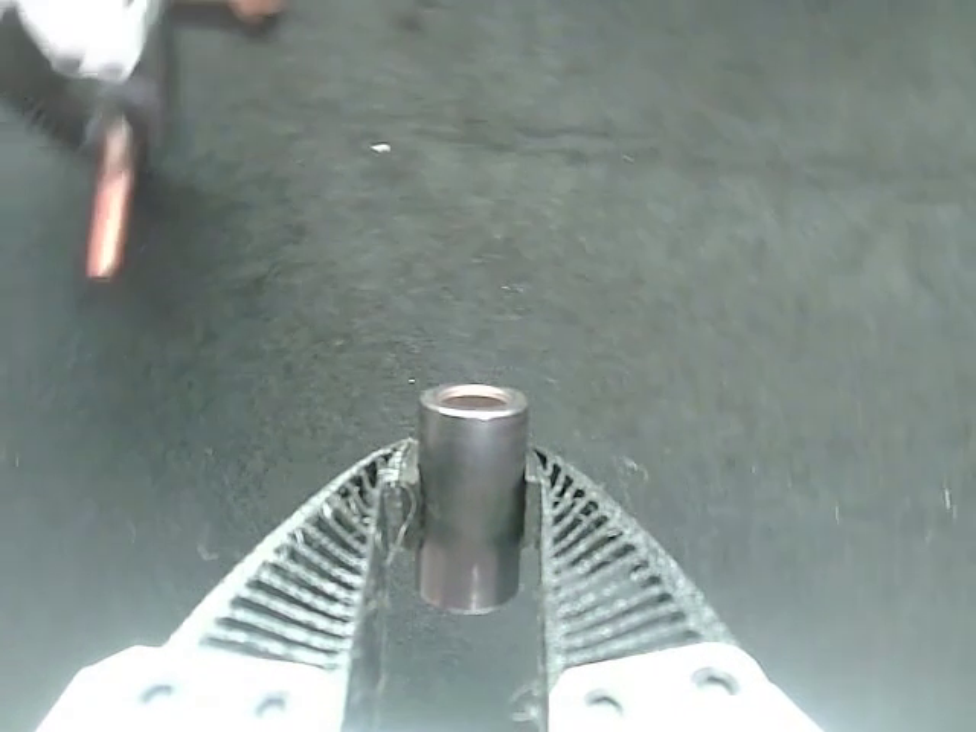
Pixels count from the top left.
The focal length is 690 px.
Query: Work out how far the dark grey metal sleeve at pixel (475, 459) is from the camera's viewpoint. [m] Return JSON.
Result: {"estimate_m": 0.11}
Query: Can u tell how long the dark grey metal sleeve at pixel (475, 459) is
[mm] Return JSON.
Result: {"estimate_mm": 39}
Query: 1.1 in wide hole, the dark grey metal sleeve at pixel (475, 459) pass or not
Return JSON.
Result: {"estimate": true}
